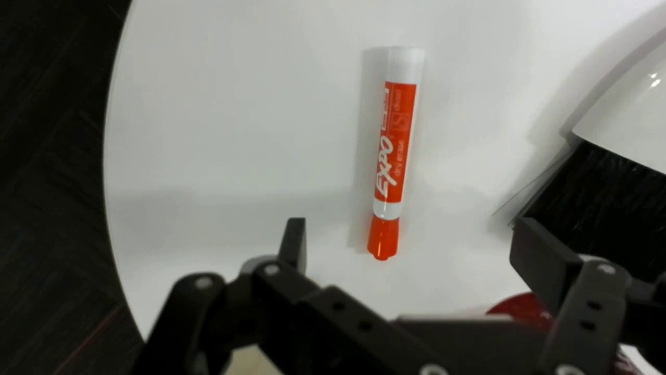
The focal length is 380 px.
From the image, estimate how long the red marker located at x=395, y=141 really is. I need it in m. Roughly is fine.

About 0.12 m

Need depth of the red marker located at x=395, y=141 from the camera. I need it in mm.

About 195 mm

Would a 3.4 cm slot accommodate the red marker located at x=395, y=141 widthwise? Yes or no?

Yes

